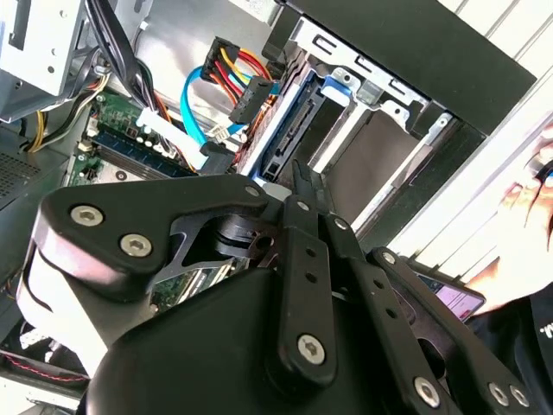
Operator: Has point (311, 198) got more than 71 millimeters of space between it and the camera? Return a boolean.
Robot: true
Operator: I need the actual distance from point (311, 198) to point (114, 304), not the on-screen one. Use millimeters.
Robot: 84 millimeters
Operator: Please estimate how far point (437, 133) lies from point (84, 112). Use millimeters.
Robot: 331 millimeters
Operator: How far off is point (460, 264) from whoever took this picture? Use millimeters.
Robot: 463 millimeters
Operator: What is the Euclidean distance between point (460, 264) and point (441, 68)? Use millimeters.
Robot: 369 millimeters
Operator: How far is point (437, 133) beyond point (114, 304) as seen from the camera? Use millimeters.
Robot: 125 millimeters
